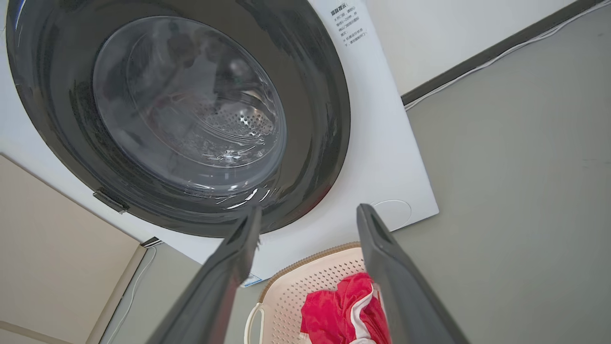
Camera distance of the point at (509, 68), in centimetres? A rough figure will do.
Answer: Estimated at 70 centimetres.
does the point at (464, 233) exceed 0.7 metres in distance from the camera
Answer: No.
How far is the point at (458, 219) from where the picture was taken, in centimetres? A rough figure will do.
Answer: Estimated at 50 centimetres.
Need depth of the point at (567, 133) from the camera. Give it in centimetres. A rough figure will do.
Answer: 48 centimetres, roughly.
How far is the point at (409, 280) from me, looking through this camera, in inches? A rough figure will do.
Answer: Roughly 3 inches.
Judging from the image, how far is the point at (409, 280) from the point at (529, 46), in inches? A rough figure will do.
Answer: Around 41 inches, point to point.
